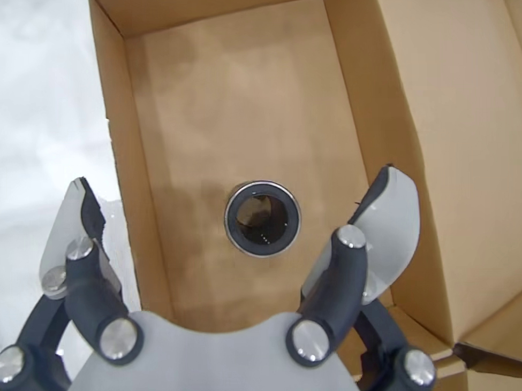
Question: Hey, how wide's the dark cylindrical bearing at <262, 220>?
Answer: 5.0 centimetres

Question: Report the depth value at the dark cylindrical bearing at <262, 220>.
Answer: 23.3 centimetres

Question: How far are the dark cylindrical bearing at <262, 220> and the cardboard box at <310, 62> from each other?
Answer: 15.6 centimetres

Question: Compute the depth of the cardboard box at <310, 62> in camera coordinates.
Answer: 24.1 centimetres

